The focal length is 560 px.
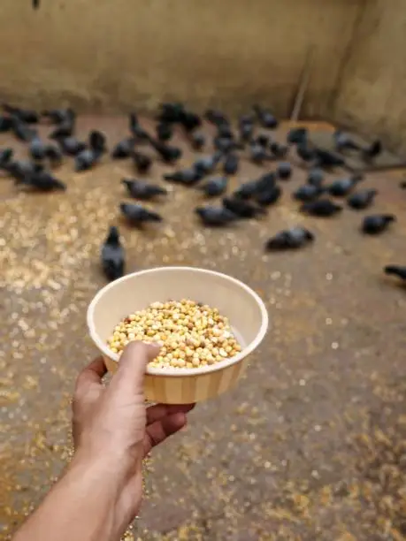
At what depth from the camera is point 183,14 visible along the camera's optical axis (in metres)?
4.37

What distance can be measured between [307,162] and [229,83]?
1.21m

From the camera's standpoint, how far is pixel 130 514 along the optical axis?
40.3 inches

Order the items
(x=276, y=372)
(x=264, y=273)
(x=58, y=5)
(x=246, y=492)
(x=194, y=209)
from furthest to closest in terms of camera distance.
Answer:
1. (x=58, y=5)
2. (x=194, y=209)
3. (x=264, y=273)
4. (x=276, y=372)
5. (x=246, y=492)

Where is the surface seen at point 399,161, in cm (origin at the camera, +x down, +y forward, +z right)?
(-83, 425, 150)

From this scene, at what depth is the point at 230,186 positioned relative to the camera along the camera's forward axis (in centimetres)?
358

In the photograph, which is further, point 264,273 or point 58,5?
point 58,5

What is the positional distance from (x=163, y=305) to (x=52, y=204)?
185cm

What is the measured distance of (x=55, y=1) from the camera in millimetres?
4051

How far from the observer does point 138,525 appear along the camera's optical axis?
1484mm

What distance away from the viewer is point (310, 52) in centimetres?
486

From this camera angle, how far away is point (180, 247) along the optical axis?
2830mm

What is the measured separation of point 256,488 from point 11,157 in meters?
2.66

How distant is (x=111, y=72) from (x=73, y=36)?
1.30 feet

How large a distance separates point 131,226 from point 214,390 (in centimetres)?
190

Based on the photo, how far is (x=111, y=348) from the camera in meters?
1.25

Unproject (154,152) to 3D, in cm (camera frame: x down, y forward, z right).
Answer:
(-84, 397, -35)

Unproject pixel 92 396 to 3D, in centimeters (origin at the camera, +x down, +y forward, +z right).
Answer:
(26, 115, -23)

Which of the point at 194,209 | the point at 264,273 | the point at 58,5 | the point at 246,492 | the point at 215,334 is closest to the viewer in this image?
the point at 215,334

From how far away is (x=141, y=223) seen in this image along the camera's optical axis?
3018 mm

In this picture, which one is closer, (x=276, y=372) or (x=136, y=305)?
(x=136, y=305)

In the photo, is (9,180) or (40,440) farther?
(9,180)

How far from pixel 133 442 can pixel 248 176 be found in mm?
2941
